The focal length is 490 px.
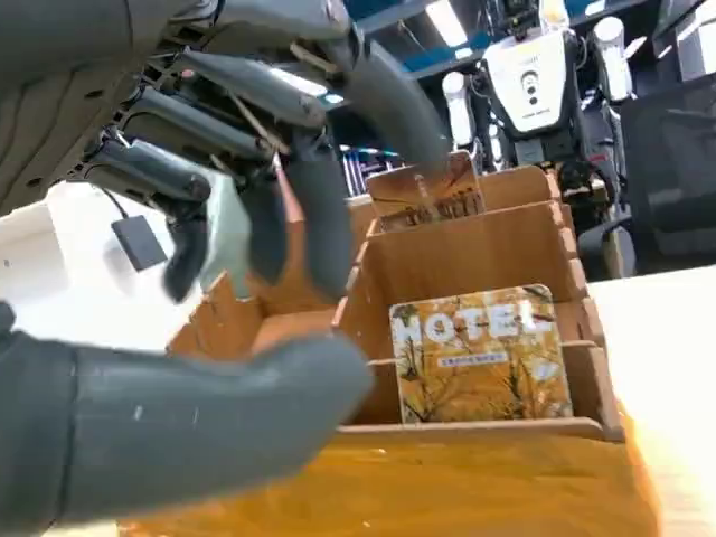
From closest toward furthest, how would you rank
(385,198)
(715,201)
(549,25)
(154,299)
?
(385,198) → (154,299) → (715,201) → (549,25)

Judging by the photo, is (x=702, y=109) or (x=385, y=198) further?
(x=702, y=109)

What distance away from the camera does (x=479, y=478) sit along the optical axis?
5.75 inches

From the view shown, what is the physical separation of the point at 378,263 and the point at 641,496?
7.06 inches

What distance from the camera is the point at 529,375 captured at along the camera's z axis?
0.17m

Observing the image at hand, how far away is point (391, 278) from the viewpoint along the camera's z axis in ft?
0.96

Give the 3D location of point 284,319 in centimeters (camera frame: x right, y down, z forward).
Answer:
(-5.6, 3.8, 36.3)

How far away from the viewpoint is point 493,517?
148 millimetres

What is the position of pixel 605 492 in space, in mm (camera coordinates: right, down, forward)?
(67, 61, 138)

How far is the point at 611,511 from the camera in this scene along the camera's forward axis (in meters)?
0.14

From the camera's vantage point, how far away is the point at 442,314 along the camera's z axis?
0.602 ft

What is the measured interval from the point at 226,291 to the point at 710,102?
4.728 feet

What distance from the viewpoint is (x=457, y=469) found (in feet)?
0.48

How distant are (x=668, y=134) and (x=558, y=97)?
0.62m

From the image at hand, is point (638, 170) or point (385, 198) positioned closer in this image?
point (385, 198)

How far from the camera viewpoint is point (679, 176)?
1317 mm

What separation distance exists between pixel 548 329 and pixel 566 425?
42 mm

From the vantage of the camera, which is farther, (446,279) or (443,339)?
(446,279)

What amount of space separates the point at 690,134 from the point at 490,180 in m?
1.31

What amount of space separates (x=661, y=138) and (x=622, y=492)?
1.44m

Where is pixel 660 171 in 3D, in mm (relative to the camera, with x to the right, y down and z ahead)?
(780, -251, 1328)

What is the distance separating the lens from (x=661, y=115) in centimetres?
132.5

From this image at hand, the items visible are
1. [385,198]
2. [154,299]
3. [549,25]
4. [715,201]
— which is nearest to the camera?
[385,198]
